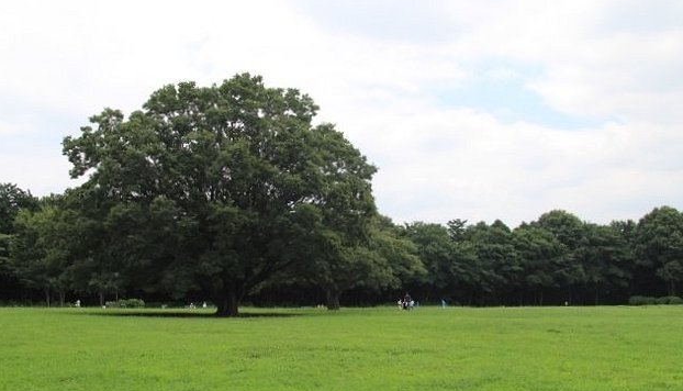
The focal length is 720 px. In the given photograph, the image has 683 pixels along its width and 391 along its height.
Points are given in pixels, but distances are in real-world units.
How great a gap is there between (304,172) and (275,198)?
298cm

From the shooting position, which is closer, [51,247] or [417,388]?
[417,388]

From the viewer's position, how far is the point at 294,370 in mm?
14665

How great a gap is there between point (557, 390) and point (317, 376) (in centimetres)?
448

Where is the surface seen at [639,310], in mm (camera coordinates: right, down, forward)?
(22255, 8566, 53591)

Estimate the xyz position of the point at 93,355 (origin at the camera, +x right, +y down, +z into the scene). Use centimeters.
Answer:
(-600, 387, 1749)

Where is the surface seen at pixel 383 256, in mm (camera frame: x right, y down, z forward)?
(3465, 4996, 58999)

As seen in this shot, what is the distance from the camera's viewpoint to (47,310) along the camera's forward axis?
53394mm

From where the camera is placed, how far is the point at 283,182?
138 ft

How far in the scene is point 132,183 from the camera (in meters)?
42.1

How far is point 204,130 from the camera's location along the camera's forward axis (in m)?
43.4

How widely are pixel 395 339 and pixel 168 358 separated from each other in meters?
8.12

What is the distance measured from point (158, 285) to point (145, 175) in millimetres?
7196

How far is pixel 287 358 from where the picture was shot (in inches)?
663

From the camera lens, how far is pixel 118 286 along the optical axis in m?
45.4

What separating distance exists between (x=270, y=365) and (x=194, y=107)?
32772 millimetres

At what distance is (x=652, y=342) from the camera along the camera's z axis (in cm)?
2131

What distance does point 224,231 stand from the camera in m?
42.0

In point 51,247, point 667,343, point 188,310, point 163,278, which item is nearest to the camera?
point 667,343

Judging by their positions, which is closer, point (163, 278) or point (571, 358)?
point (571, 358)

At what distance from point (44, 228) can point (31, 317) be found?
41.8 ft

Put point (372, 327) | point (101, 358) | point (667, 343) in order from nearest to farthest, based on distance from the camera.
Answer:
point (101, 358)
point (667, 343)
point (372, 327)

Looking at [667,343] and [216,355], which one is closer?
[216,355]
